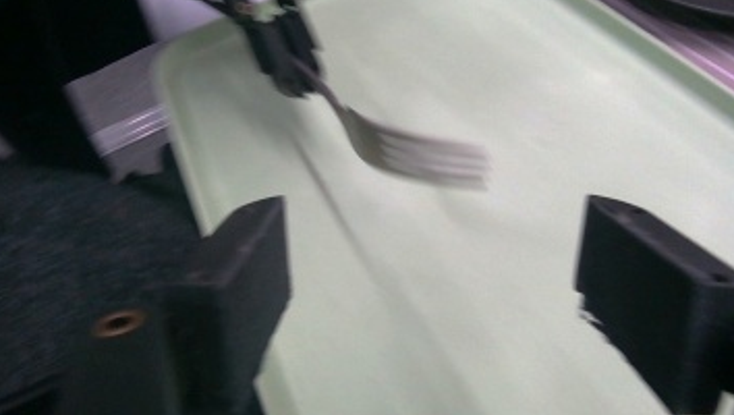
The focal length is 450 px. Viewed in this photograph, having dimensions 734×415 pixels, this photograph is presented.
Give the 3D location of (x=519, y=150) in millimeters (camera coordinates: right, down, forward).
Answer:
(81, -30, 234)

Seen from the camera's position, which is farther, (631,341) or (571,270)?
(571,270)

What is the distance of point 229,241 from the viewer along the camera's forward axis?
3.32 inches

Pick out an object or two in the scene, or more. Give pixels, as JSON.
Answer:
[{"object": "fork", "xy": [411, 150]}]

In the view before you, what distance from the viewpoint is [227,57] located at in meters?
0.319

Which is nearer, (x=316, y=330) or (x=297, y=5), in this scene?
(x=316, y=330)

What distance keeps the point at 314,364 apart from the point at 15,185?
0.235 metres

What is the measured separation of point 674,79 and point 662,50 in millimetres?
18

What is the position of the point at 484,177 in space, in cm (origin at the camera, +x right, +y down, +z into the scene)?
(6.1, -1.5, 22.9)

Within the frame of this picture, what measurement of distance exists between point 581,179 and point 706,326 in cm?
16.1

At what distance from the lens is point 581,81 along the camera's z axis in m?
0.250

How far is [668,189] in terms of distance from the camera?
0.205 meters

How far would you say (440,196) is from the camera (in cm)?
22.8

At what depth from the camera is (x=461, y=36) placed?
28.9 cm

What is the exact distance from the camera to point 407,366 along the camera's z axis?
18.8cm

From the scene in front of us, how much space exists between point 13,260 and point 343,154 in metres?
0.162

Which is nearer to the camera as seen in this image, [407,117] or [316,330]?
[316,330]

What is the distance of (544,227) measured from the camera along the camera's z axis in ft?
0.684
